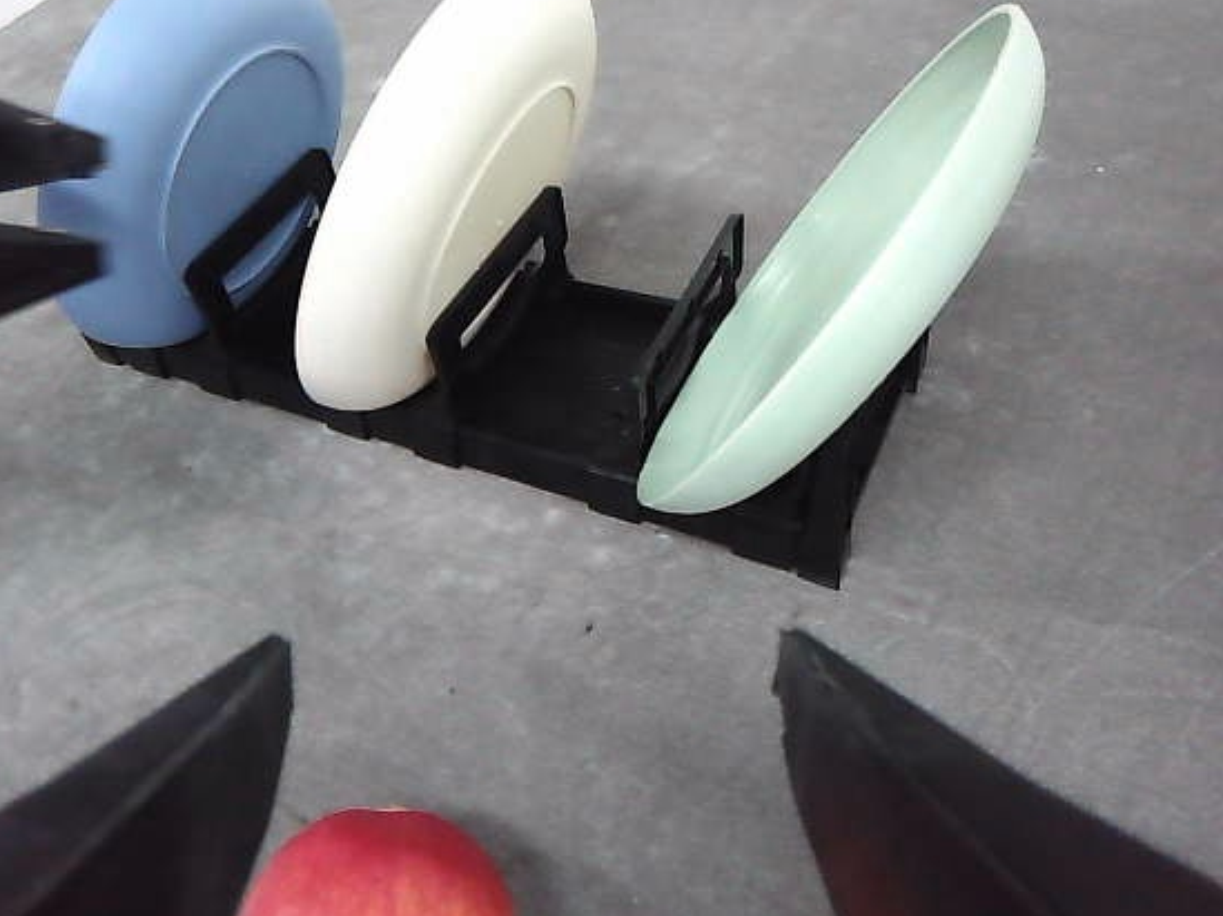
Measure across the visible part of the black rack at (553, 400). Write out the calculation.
True span ~ 13.0 cm
Edge pixels: (471, 465), (557, 189)
Span in pixels = sqrt((557 - 471)**2 + (465 - 189)**2) = 289 px
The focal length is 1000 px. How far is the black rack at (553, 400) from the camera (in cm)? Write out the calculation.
Depth = focal length * true span / span in pixels = 1000 * 13.0 / 289 = 45.0 cm
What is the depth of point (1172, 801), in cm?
30.4
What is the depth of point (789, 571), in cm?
38.1
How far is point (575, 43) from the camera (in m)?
0.376
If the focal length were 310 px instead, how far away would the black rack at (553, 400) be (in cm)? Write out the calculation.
Depth = focal length * true span / span in pixels = 310 * 13.0 / 289 = 13.9 cm
